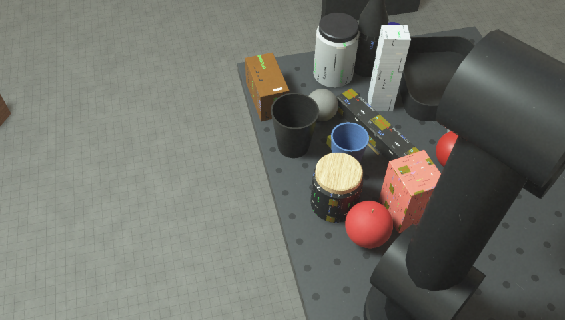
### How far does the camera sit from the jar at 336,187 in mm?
From the lens, the jar at 336,187 is about 943 mm away.

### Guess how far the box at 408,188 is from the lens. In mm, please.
The camera sees the box at 408,188 at a depth of 924 mm.

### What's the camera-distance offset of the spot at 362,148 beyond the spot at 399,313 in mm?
With the spot at 399,313 set to zero depth, the spot at 362,148 sits at 172 mm.

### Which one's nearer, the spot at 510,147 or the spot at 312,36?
Of the two, the spot at 510,147 and the spot at 312,36, the one nearest the camera is the spot at 510,147.

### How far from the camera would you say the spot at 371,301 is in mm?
The spot at 371,301 sits 896 mm from the camera.

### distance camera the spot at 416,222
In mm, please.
The spot at 416,222 appears at a camera distance of 1004 mm.

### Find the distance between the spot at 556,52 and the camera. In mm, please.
Relative to the camera, the spot at 556,52 sits at a depth of 2613 mm.

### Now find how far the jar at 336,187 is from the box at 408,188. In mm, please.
The box at 408,188 and the jar at 336,187 are 119 mm apart.

